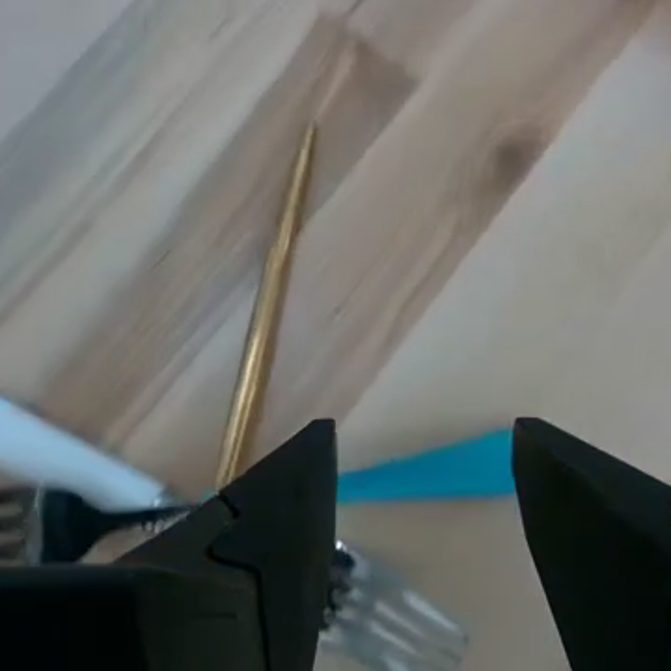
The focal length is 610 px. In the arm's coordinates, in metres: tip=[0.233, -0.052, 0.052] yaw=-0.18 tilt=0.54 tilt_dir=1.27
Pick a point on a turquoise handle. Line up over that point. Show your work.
Turquoise handle: pixel (422, 468)
Where the gripper would land: (392, 449)
Error right in the picture ≈ 0.008 m
Error up in the picture ≈ -0.005 m
Picture right, in the arm's axes = (cos(yaw), sin(yaw)) = (cos(-0.18), sin(-0.18)) = (0.984, -0.179)
Picture up, in the arm's axes = (-sin(yaw), cos(yaw)) = (0.179, 0.984)
Move = error right * picture right + error up * picture up = 0.008 * (0.984, -0.179) + (-0.005) * (0.179, 0.984) = (0.007, -0.006) m
Target = tip + move = (0.233, -0.052) + (0.007, -0.006) = (0.240, -0.058) m
Length of the move = sqrt(0.007^2 + (-0.006)^2) = 0.009 m
Lined up to begin with (within 0.02 m)? 0.009 < 0.02, so yes
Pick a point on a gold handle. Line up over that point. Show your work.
Gold handle: pixel (269, 301)
Where the gripper would land: (392, 449)
Error right in the picture ≈ -0.035 m
Error up in the picture ≈ 0.043 m
Picture right, in the arm's axes = (cos(yaw), sin(yaw)) = (cos(-0.18), sin(-0.18)) = (0.984, -0.179)
Picture up, in the arm's axes = (-sin(yaw), cos(yaw)) = (0.179, 0.984)
Move = error right * picture right + error up * picture up = -0.035 * (0.984, -0.179) + 0.043 * (0.179, 0.984) = (-0.027, 0.049) m
Target = tip + move = (0.233, -0.052) + (-0.027, 0.049) = (0.206, -0.003) m
Length of the move = sqrt((-0.027)^2 + 0.049^2) = 0.056 m
Lined up to begin with (within 0.02 m)? 0.056 >= 0.02, so no
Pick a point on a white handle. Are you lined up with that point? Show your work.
White handle: pixel (2, 433)
Where the gripper would land: (392, 449)
Error right in the picture ≈ -0.107 m
Error up in the picture ≈ 0.005 m
Picture right, in the arm's axes = (cos(yaw), sin(yaw)) = (cos(-0.18), sin(-0.18)) = (0.984, -0.179)
Picture up, in the arm's axes = (-sin(yaw), cos(yaw)) = (0.179, 0.984)
Move = error right * picture right + error up * picture up = -0.107 * (0.984, -0.179) + 0.005 * (0.179, 0.984) = (-0.104, 0.024) m
Target = tip + move = (0.233, -0.052) + (-0.104, 0.024) = (0.129, -0.028) m
Length of the move = sqrt((-0.104)^2 + 0.024^2) = 0.107 m
Lined up (within 0.02 m)? 0.107 >= 0.02, so no
